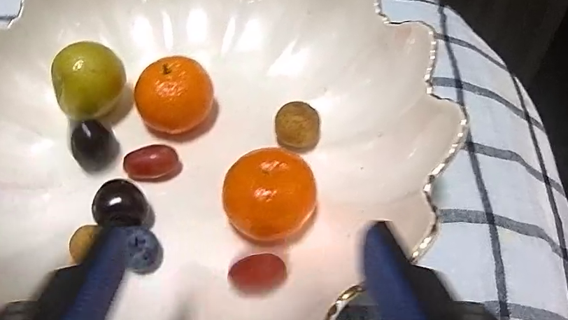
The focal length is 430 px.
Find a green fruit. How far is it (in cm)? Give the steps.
Position in the image: (89, 75)
Opposite edges: (76, 42), (101, 116)
Size in the image = √((101 - 76)² + (116 - 42)²) = 78 px
Physical size ≈ 4.7 cm
Depth = focal length × physical size / size in the image = 430 × 4.7 / 78 = 25.9 cm
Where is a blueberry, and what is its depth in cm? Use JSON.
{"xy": [143, 249], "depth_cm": 19.2}
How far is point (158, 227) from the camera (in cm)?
21.5
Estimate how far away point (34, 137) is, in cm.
25.3
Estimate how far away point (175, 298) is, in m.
0.19
